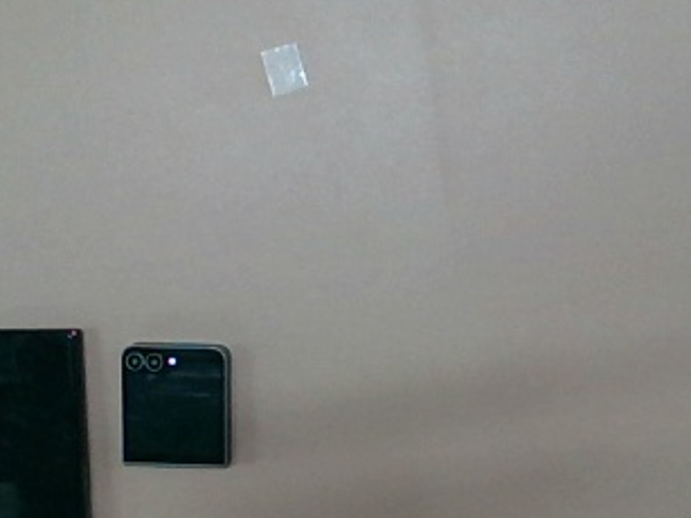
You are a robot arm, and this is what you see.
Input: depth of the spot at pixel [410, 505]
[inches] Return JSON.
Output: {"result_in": 23.5}
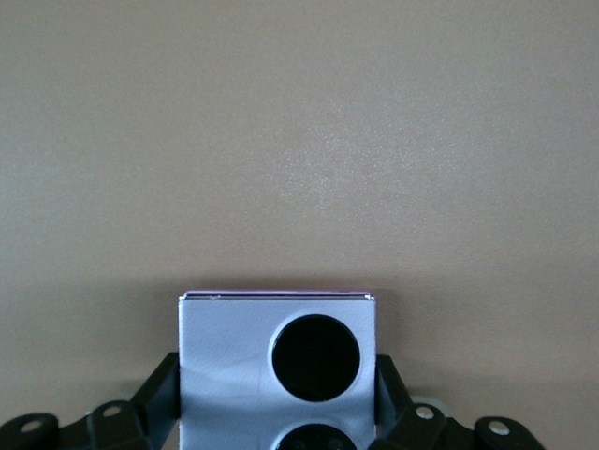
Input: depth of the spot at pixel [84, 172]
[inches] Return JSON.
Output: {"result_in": 6.0}
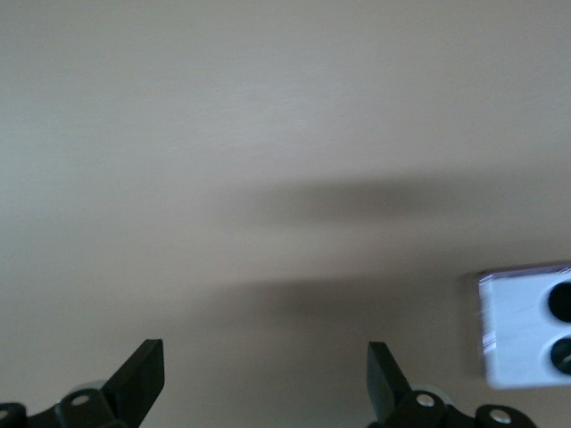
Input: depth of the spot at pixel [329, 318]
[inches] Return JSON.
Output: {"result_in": 10.5}
